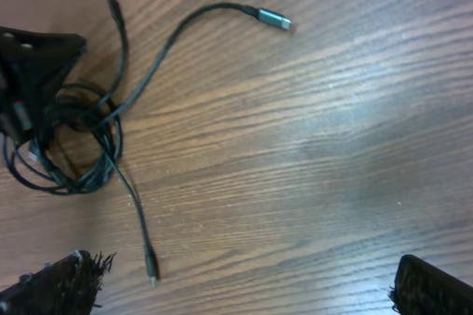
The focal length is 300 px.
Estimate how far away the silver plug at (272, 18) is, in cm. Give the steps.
Physical span ~ 3.2 cm
Edge pixels: (258, 13), (291, 25)
Span in pixels = sqrt((291 - 258)**2 + (25 - 13)**2) = 35 px
Distance = focal length * physical span / span in pixels = 300 * 3.2 / 35 = 27.4 cm
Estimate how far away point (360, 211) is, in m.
0.263
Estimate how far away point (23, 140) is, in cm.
25.8
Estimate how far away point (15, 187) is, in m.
0.436
